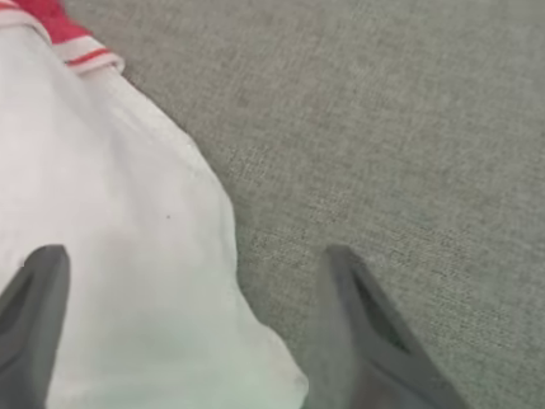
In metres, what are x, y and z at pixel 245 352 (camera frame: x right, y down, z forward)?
(-0.007, 0.036, 0.155)

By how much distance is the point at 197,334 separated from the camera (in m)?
0.150

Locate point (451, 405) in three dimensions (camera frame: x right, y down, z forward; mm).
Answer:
(21, 24, 79)

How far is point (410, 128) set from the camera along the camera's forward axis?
22.1cm

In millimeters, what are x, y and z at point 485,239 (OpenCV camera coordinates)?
(66, 11, 209)

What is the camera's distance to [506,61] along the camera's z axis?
238 millimetres

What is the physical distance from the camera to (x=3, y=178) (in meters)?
0.136

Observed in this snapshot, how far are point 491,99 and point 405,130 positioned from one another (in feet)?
0.114

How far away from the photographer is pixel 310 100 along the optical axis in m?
0.221

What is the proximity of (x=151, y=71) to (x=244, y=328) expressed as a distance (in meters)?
0.104

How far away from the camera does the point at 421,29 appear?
9.43 inches

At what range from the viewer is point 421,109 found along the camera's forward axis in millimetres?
225

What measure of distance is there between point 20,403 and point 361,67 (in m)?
0.179

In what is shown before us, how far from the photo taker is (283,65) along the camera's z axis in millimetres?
225

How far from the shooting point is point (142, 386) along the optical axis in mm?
143

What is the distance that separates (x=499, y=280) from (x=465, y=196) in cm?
2.8
